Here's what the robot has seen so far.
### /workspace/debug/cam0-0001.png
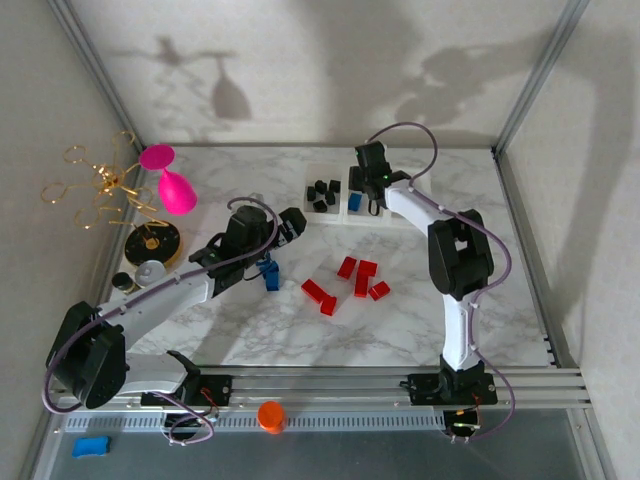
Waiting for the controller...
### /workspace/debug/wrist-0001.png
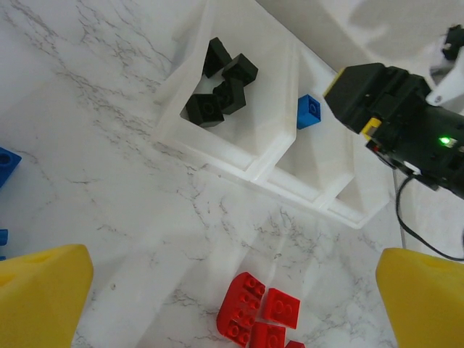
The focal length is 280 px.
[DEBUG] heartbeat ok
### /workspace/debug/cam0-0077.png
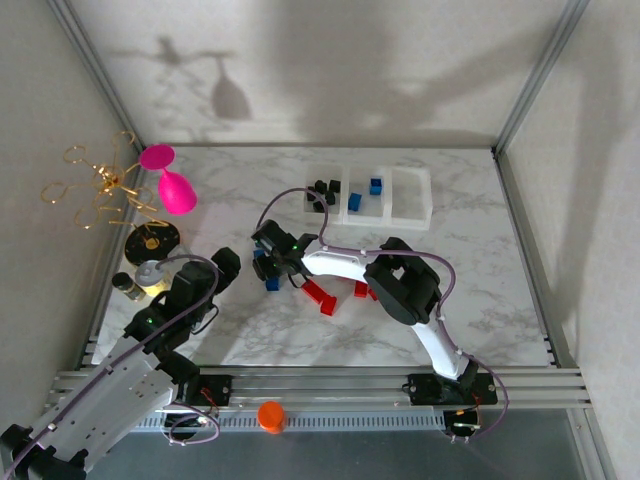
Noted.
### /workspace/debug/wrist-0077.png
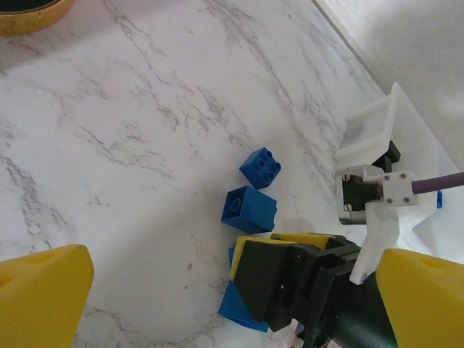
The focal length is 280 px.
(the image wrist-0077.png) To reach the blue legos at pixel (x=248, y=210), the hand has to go right.
